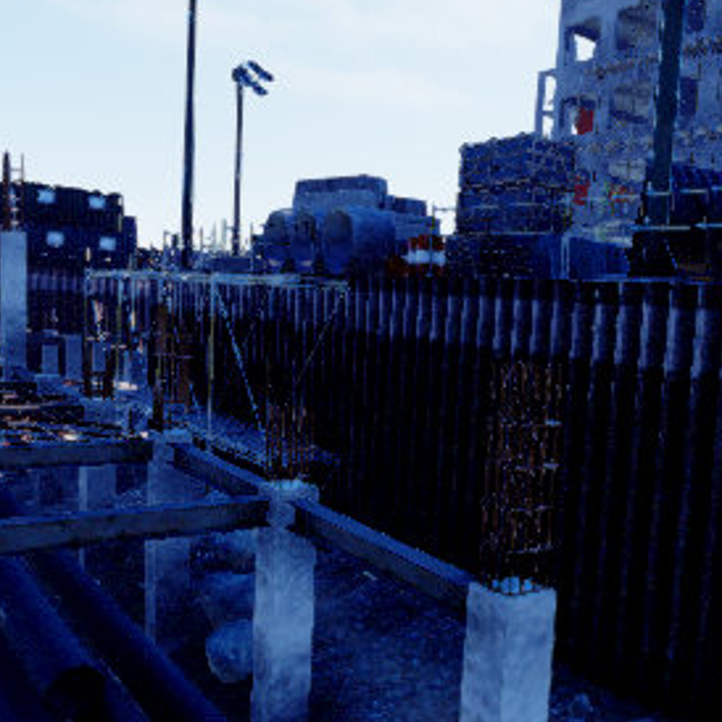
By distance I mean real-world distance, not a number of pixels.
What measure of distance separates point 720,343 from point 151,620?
1165cm

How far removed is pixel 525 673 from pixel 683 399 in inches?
206

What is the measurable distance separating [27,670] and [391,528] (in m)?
7.76

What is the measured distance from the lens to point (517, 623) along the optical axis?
7.62 metres

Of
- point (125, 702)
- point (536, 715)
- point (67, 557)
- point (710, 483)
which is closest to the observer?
point (536, 715)

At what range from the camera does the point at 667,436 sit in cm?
1134

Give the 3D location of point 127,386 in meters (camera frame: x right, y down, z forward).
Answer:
(-7.84, 1.02, 32.53)

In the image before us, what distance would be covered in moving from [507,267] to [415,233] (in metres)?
12.8

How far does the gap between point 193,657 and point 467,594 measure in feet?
29.1

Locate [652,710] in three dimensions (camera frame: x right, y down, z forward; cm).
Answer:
(427, 515, 1152)

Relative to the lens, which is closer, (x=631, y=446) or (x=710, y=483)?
(x=710, y=483)

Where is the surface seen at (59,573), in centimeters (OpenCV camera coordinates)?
(-548, 410, 1746)

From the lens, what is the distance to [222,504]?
1170 cm

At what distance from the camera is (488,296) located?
15.1 meters

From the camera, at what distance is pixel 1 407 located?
20084 millimetres

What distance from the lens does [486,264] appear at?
1669cm

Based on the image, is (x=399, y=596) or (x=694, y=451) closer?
(x=694, y=451)

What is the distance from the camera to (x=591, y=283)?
42.3 feet

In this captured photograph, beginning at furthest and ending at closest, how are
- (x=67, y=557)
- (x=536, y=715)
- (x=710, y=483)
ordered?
(x=67, y=557) > (x=710, y=483) > (x=536, y=715)

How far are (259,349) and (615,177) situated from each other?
1363 inches

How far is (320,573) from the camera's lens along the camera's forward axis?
19.1m

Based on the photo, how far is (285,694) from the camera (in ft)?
40.1

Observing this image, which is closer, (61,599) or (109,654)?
(109,654)
